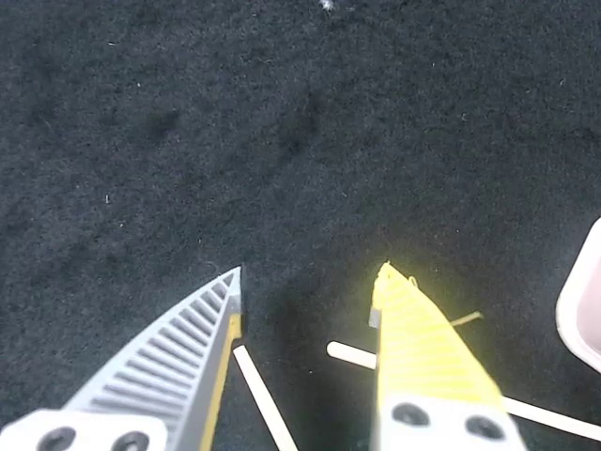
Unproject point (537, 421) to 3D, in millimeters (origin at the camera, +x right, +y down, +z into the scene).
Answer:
(99, 80, 170)

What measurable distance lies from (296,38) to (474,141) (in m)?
0.09

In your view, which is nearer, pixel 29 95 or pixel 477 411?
pixel 477 411

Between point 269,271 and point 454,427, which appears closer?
point 454,427

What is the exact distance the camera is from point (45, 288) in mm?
152

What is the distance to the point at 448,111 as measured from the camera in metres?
0.19

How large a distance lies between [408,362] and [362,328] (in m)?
0.07

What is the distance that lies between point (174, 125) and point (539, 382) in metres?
0.18

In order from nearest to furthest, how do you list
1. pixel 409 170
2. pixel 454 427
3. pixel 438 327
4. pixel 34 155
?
pixel 454 427
pixel 438 327
pixel 34 155
pixel 409 170

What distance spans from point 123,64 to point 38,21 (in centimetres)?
3.7

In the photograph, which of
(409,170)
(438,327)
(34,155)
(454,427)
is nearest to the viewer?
(454,427)

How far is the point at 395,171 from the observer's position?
0.18 metres

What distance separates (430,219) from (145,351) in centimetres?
12.9

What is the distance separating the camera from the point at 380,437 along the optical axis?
73mm

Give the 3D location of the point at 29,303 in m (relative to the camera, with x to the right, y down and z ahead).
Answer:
(-0.091, 0.030, 0.151)

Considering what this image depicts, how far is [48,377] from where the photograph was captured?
5.80 inches

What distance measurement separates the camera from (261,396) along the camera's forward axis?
6.16 inches

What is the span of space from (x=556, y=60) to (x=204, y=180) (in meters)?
0.18

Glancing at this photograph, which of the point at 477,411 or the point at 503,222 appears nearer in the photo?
the point at 477,411

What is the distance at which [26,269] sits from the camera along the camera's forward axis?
15.3 cm

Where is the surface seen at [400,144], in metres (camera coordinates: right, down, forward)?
(0.048, -0.032, 0.184)

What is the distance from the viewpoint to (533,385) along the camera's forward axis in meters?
0.17

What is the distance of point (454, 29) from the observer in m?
0.20
